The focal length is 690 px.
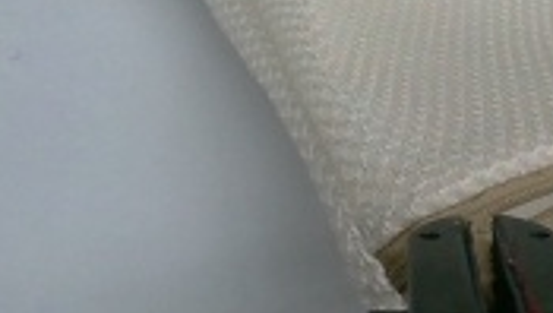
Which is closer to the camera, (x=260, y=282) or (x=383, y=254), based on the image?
(x=383, y=254)

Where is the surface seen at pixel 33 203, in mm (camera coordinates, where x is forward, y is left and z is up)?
(183, 59, -12)

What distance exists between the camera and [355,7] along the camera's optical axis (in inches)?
8.01

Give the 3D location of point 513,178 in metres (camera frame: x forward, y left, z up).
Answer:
(0.148, -0.053, -0.005)

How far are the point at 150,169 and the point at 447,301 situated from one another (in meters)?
0.124

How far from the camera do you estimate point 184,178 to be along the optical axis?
0.628 ft

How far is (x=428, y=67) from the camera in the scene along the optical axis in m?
0.185

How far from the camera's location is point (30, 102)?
7.88 inches

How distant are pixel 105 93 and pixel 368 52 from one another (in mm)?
73

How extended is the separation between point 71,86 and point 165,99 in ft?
0.081

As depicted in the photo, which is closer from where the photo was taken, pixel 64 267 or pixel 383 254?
pixel 383 254

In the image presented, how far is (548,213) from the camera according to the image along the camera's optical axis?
0.152 m

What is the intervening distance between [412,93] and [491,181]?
4.1cm

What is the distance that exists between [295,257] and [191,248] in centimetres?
2.6

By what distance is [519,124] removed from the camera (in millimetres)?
161

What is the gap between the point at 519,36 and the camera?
195 mm

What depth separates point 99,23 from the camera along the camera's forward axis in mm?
218

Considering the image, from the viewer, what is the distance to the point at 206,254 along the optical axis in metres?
0.180

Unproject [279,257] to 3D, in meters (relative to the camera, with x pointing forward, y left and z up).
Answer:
(0.181, -0.001, -0.026)
